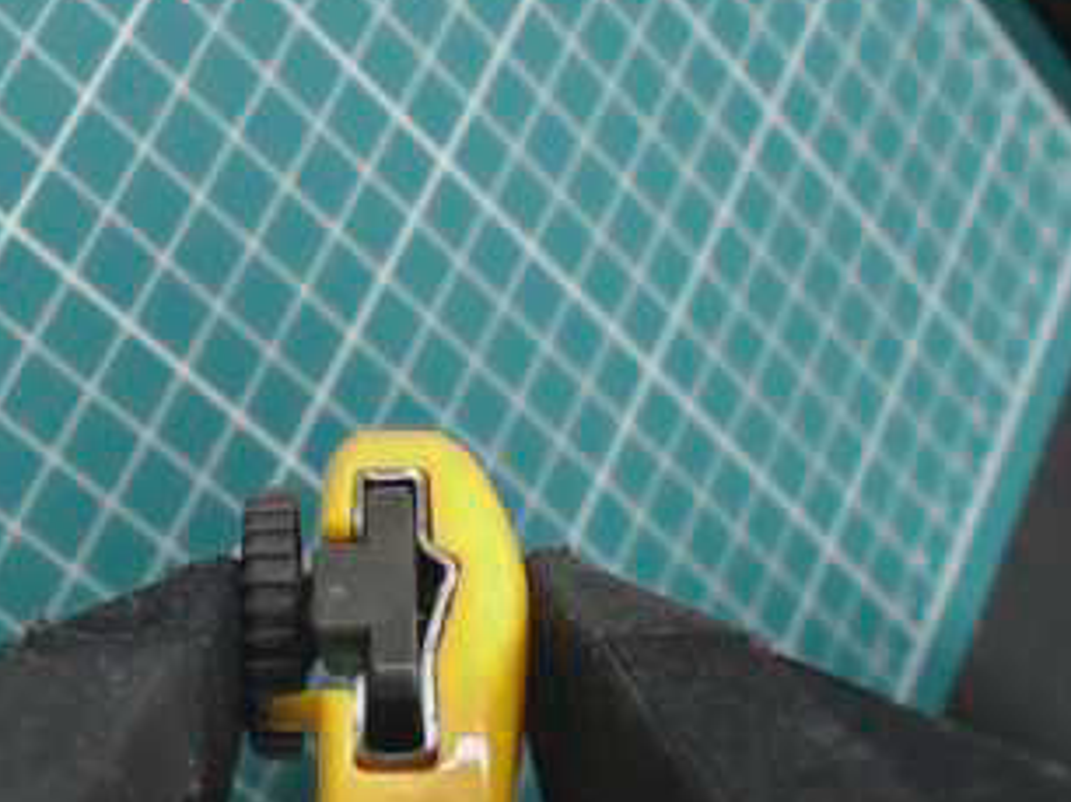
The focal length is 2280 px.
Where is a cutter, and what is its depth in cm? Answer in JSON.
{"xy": [411, 789], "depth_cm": 13.7}
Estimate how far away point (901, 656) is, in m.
0.370
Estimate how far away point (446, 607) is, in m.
0.139
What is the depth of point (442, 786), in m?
0.136
